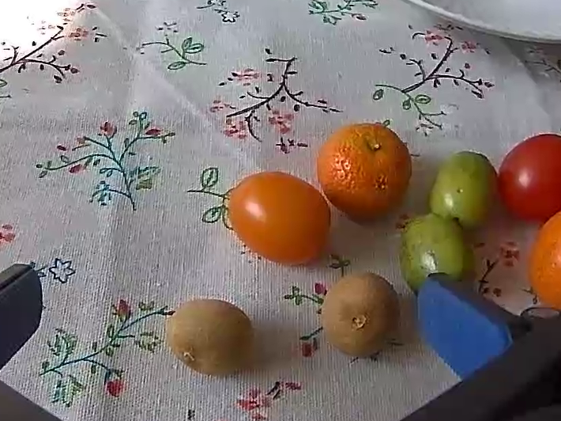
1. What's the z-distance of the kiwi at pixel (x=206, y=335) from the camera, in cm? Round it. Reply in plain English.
From the lens, the kiwi at pixel (x=206, y=335) is about 17 centimeters away.
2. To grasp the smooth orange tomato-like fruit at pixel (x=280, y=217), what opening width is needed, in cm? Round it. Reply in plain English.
The smooth orange tomato-like fruit at pixel (x=280, y=217) is approximately 3 centimeters in width.
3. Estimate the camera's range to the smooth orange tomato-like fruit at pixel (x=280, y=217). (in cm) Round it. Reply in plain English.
The estimated depth of the smooth orange tomato-like fruit at pixel (x=280, y=217) from the camera is 19 centimeters.
